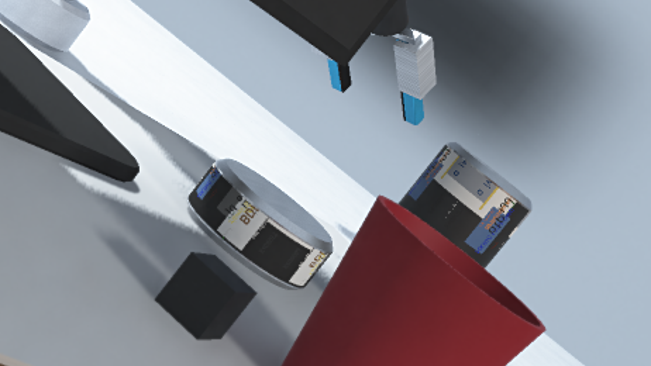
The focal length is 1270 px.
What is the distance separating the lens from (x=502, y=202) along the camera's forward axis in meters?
0.745

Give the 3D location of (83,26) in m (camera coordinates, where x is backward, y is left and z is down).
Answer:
(-0.884, 0.168, -0.109)

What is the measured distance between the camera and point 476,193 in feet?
2.439

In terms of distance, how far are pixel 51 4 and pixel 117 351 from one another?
458 mm

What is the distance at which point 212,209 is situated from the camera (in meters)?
0.695

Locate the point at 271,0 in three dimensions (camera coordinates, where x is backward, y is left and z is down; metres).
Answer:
(-0.782, 0.033, -0.112)

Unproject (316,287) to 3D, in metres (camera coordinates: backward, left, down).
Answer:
(-0.776, 0.006, 0.064)

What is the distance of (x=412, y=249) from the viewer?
0.508 meters

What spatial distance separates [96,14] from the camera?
1.201 meters

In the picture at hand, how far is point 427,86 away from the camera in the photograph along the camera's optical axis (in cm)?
101.1

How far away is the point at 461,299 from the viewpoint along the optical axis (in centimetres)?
50.2

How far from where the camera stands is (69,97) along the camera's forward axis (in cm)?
71.0

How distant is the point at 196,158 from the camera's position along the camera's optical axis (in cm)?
88.1
